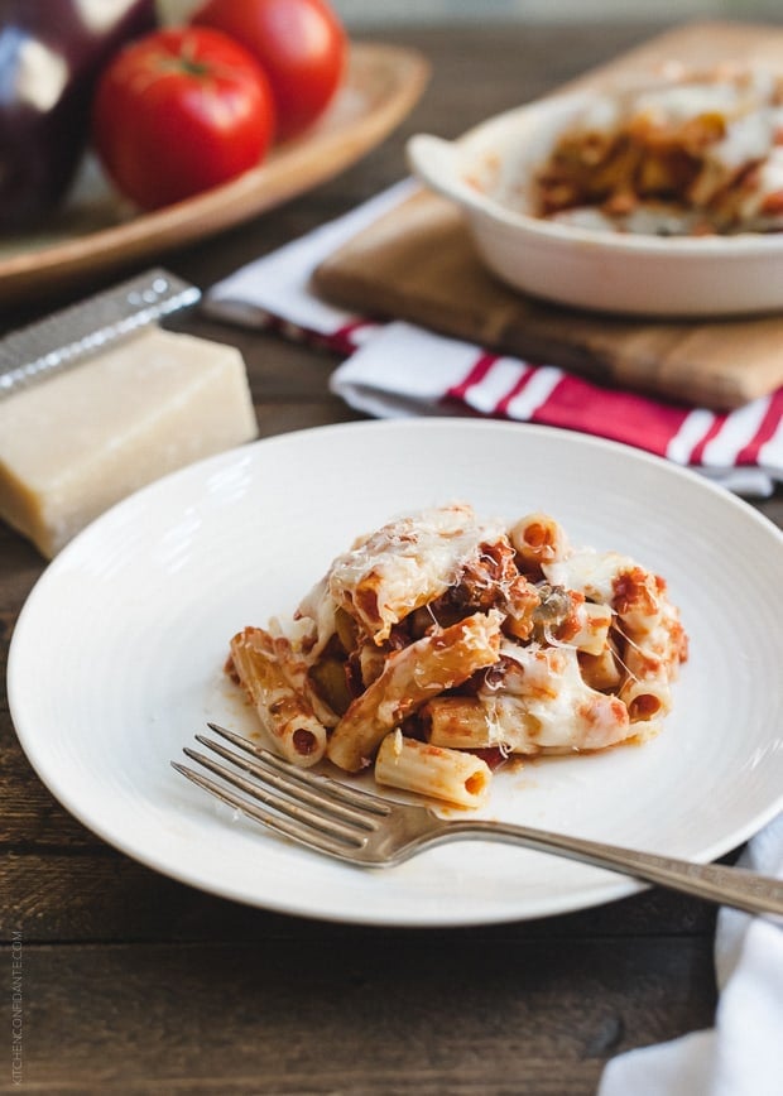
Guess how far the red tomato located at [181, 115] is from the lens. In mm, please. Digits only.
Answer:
839
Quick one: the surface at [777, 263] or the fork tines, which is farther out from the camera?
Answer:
surface at [777, 263]
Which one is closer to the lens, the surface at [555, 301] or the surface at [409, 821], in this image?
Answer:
surface at [409, 821]
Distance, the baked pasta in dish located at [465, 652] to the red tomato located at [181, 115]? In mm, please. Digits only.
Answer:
416
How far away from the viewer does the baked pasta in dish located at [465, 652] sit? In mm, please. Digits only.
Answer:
499
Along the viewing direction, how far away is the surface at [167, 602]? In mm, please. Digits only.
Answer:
584
